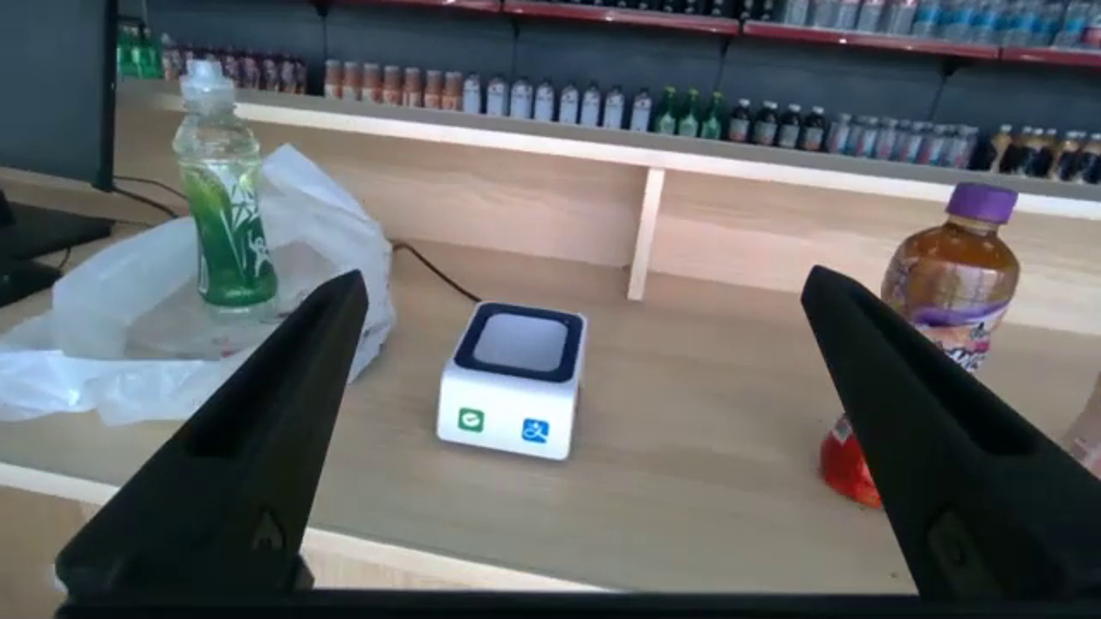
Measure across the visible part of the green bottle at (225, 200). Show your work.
Real span ≈ 21.0 cm
Edge pixels: (201, 60), (245, 314)
Span in the image = √((245 - 201)² + (314 - 60)²) = 258 px
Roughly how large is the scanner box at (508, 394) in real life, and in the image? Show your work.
Real span ≈ 10.6 cm
Edge pixels: (500, 451), (521, 305)
Span in the image = √((521 - 500)² + (451 - 305)²) = 148 px
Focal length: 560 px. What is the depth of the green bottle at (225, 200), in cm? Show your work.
Depth = focal length × real span / span in the image = 560 × 21.0 / 258 = 45.6 cm
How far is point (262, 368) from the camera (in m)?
0.09
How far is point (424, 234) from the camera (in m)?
0.74
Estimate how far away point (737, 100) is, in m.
2.06
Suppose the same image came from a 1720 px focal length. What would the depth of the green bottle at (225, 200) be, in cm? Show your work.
Depth = focal length × real span / span in the image = 1720 × 21.0 / 258 = 140.0 cm
